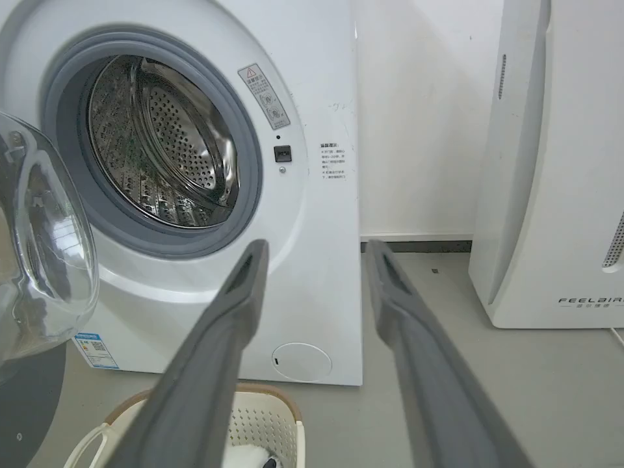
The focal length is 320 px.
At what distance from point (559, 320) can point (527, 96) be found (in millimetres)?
484

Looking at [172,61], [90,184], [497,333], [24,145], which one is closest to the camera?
[24,145]

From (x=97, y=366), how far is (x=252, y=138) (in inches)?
25.63

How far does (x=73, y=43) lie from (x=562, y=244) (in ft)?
2.72

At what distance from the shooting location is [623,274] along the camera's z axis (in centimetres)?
59.1

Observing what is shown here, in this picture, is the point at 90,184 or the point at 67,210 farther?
the point at 90,184

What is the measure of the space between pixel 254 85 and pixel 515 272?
59.5cm

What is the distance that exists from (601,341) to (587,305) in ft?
0.32

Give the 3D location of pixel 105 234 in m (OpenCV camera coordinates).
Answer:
(-0.349, 0.001, 0.535)

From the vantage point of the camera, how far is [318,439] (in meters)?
0.56

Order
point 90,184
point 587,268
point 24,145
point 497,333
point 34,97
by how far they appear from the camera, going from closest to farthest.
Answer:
point 24,145
point 34,97
point 90,184
point 587,268
point 497,333

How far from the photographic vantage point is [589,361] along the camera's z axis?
628 millimetres

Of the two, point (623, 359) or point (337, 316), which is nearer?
point (337, 316)

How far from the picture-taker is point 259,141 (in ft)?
1.39

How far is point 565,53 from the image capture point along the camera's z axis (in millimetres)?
431

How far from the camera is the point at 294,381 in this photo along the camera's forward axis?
2.077 ft

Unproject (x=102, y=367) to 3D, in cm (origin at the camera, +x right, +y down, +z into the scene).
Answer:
(-46.9, 29.9, 70.6)

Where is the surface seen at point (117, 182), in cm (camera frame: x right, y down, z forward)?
(-36.4, -9.6, 59.1)

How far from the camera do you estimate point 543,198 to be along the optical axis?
0.54 meters

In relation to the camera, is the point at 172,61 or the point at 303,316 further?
the point at 303,316

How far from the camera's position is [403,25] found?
732 mm

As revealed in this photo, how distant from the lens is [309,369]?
1.989 ft

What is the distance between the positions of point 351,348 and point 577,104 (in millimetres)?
519
